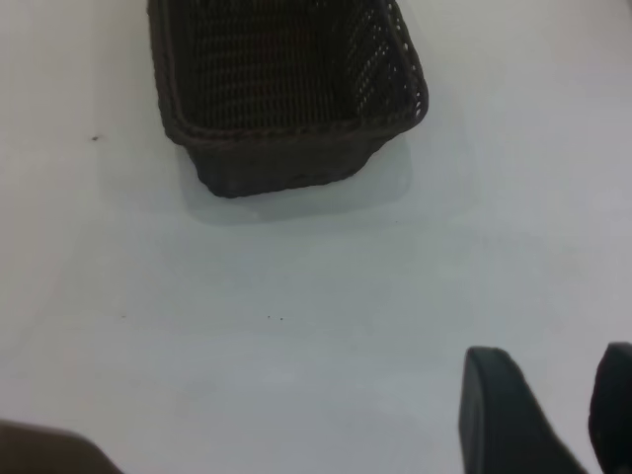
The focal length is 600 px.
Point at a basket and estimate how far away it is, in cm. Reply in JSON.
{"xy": [285, 93], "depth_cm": 55.7}
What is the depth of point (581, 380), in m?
0.449
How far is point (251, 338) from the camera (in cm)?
44.7
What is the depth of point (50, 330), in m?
0.440
